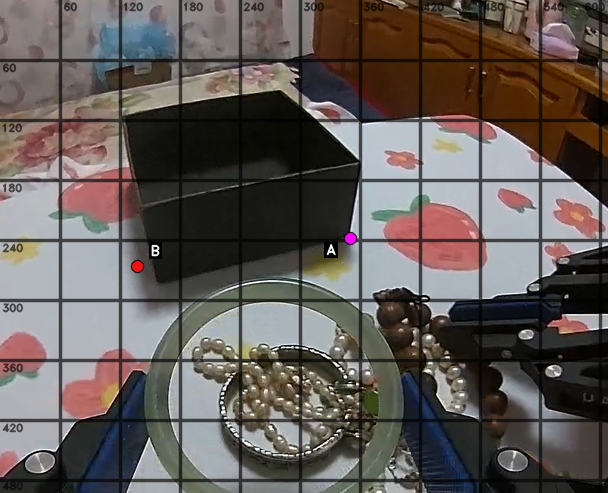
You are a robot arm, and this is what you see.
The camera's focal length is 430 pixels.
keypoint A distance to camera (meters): 0.283
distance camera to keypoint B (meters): 0.250
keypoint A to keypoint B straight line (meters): 0.139
